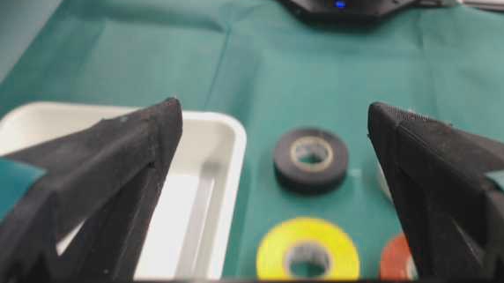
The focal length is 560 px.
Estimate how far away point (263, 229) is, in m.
0.456
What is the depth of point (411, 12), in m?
0.732
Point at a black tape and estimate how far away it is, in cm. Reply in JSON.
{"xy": [310, 155], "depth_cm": 51.8}
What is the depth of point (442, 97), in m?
0.597
